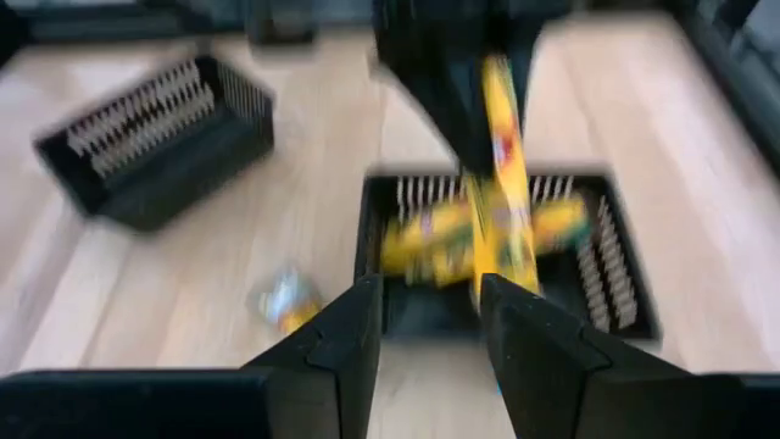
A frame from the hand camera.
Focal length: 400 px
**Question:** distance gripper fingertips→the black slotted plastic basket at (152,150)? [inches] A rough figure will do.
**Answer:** 13 inches

